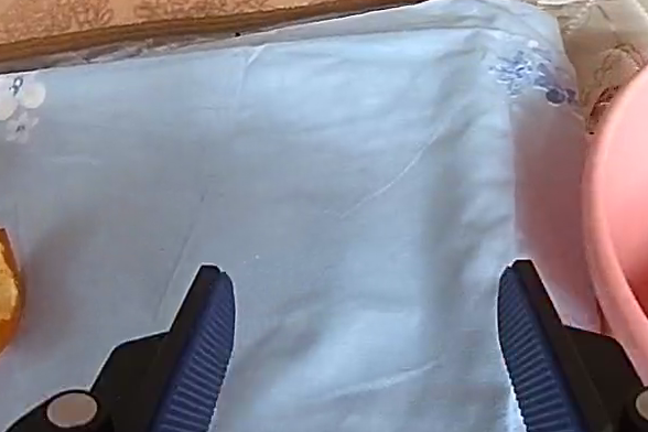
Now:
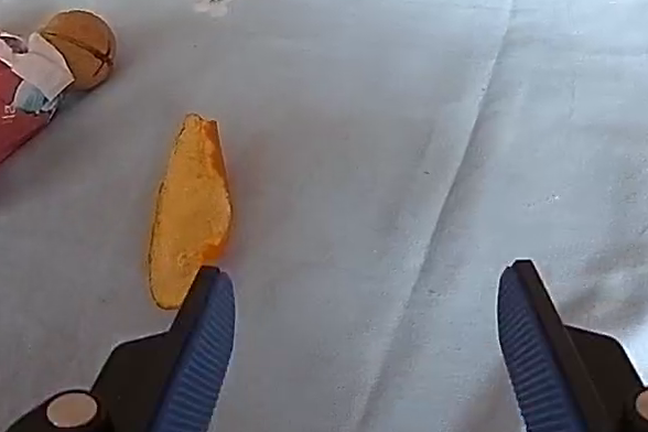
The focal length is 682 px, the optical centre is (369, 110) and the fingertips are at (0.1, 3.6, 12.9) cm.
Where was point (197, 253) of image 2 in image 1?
out of view
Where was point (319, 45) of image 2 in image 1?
[92, 156]
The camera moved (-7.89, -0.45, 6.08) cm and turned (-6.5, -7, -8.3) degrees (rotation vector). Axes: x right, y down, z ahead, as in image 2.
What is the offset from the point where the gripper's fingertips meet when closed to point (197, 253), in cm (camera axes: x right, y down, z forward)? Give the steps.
Same point in image 1: out of view, so can't triangulate
Depth ~ 20.2 cm
Right of the camera ~ -5.3 cm
Down from the camera ~ 4.4 cm
From the fingertips = (right, down, depth) - fingertips = (-5.3, 4.4, 20.2) - (0.1, 3.6, 12.9) = (-5.4, 0.8, 7.3) cm
Between the fingers? no
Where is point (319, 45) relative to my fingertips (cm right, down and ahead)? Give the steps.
Same point in image 1: (92, 156)
Lens distortion: too large to triangulate
Depth ~ 28.0 cm
Right of the camera = (x - centre x) * depth / focal length = (319 - 369) * 28.0 / 682 = -2.1 cm
Down from the camera = (y - centre y) * depth / focal length = (45 - 110) * 28.0 / 682 = -2.7 cm
From the fingertips = (right, down, depth) - fingertips = (-2.1, -2.7, 28.0) - (0.1, 3.6, 12.9) = (-2.2, -6.3, 15.1) cm
Between the fingers? no
